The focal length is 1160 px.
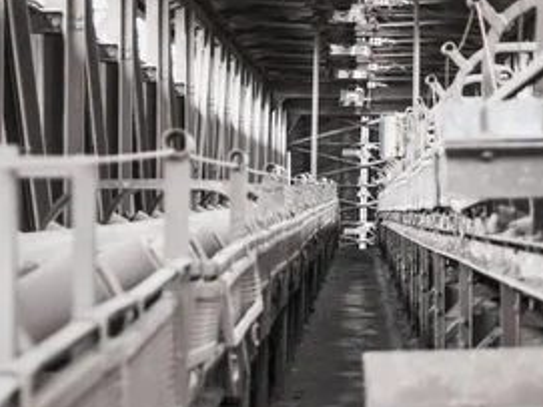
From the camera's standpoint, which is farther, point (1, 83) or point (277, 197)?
point (277, 197)

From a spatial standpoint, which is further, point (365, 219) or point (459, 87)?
point (365, 219)

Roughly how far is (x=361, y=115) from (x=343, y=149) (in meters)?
1.81

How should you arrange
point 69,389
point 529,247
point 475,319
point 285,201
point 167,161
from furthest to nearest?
point 285,201 > point 475,319 > point 529,247 > point 167,161 > point 69,389

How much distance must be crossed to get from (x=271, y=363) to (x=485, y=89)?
4509 mm

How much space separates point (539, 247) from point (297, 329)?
33.8 ft

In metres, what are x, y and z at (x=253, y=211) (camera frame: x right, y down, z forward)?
(-0.11, 0.05, 7.58)

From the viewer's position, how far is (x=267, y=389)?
1038 cm

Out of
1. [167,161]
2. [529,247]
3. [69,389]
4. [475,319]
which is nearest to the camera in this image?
[69,389]

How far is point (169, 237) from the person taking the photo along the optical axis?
4281mm

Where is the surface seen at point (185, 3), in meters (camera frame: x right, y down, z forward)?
(-1.17, -2.74, 16.13)

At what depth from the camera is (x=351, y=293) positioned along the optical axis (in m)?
22.2

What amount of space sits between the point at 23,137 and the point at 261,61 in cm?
1765

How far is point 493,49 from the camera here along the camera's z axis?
7185 millimetres

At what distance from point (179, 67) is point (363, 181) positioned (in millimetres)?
13243

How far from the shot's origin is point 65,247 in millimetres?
4099

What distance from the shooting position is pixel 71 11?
958 cm

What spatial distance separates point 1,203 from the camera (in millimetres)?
2155

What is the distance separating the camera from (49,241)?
14.3 ft

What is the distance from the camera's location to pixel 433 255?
1205cm

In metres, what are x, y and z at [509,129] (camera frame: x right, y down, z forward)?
(0.90, -0.28, 4.33)

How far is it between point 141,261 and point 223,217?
4391mm

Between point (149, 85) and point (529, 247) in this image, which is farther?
point (149, 85)
